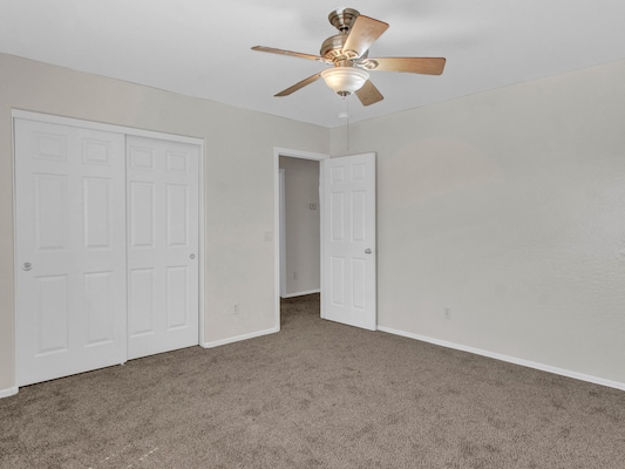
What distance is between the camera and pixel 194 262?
4.09m

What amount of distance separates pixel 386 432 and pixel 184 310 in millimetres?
2363

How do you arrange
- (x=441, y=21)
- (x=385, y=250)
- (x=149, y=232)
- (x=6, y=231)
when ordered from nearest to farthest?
(x=441, y=21) → (x=6, y=231) → (x=149, y=232) → (x=385, y=250)

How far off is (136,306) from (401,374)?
241 centimetres

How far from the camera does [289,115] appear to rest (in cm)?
460

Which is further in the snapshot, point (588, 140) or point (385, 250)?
point (385, 250)

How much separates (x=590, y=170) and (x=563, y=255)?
700mm

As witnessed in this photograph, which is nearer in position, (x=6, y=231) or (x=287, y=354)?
(x=6, y=231)

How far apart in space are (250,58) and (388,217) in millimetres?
2376

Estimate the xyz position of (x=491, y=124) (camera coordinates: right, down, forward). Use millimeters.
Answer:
(1659, -1015, 3750)

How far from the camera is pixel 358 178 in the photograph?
4.83 meters

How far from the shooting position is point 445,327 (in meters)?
4.16

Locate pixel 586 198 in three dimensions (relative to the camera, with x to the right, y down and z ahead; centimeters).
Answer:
(217, -28, 322)

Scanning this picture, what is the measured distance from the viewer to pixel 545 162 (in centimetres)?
343

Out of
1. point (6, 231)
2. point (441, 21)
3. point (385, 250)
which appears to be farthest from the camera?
point (385, 250)

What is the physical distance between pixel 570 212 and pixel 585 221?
0.13 metres

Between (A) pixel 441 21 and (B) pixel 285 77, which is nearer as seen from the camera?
(A) pixel 441 21

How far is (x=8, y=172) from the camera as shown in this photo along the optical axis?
9.75 ft

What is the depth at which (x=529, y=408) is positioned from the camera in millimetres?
2780

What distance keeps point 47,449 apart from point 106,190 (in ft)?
6.54

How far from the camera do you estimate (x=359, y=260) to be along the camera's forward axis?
4.83 m

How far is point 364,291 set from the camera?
4.78 meters

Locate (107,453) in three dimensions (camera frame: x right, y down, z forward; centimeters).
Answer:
(-112, 119, 226)
